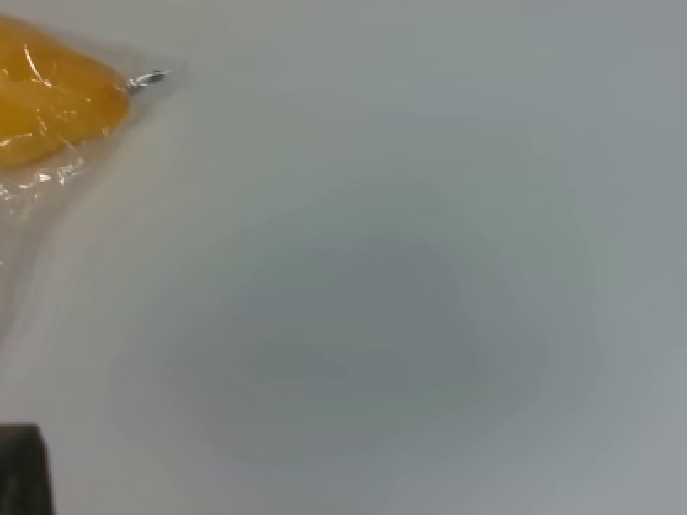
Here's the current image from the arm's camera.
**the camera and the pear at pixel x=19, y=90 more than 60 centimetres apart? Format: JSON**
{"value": false}

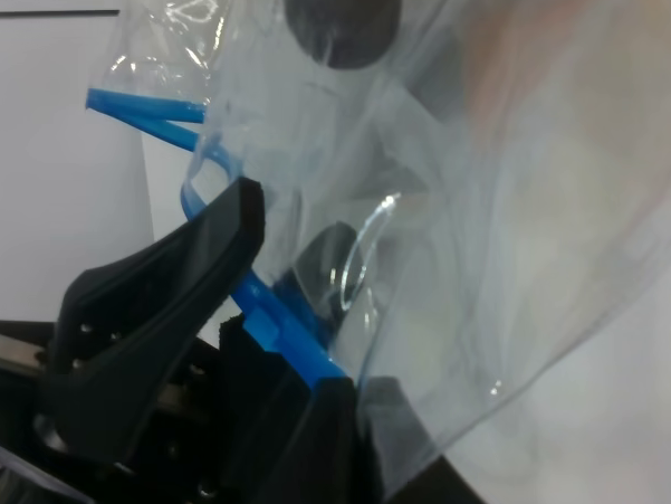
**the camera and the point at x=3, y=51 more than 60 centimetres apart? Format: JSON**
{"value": true}

